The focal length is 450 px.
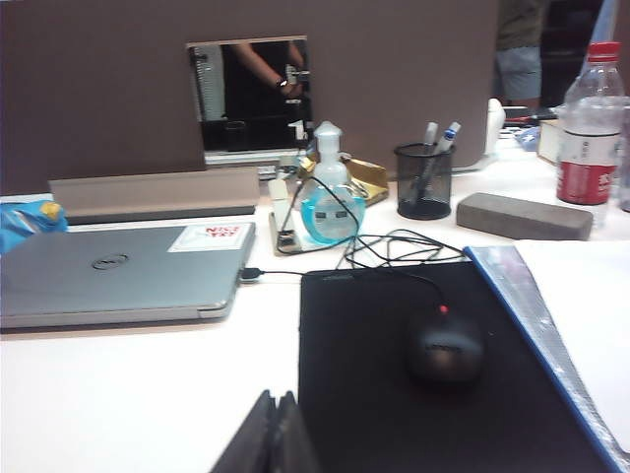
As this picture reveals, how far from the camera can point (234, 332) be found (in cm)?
43.2

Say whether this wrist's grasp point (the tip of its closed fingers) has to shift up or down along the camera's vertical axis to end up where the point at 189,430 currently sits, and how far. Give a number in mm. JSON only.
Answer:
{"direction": "down", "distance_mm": 103}

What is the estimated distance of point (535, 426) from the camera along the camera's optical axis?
30.5 centimetres

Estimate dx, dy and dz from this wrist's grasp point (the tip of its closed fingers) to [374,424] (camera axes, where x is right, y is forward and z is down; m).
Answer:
(0.047, 0.219, 0.095)

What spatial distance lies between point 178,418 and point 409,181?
0.464 metres

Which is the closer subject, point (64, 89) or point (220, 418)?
point (220, 418)

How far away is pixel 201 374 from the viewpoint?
37.8 centimetres

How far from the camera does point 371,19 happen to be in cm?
73.7

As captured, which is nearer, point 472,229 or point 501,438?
point 501,438

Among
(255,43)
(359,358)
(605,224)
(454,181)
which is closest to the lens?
(359,358)

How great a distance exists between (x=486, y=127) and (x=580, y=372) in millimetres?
600

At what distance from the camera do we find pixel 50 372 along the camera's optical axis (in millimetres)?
392

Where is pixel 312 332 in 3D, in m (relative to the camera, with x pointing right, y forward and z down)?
(-0.008, 0.420, 0.091)

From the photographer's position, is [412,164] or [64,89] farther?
[64,89]

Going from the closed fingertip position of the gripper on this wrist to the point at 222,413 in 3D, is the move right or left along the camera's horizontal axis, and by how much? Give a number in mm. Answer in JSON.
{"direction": "left", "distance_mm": 64}

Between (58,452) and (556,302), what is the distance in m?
0.423

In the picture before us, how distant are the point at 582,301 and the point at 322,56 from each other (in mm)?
554

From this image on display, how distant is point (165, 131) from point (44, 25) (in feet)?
0.813

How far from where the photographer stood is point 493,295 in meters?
0.458

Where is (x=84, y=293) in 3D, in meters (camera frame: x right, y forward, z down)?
(-0.251, 0.478, 0.062)

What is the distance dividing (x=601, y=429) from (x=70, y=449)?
1.173ft

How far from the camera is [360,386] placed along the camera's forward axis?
350 mm

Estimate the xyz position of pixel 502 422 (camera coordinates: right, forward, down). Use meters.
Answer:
(0.125, 0.309, 0.128)

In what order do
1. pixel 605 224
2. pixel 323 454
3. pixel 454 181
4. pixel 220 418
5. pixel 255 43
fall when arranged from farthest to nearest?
pixel 454 181
pixel 255 43
pixel 605 224
pixel 220 418
pixel 323 454

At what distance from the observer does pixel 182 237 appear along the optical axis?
0.603 meters

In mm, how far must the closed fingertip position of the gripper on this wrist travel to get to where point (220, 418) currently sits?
265

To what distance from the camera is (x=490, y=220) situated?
0.604 meters
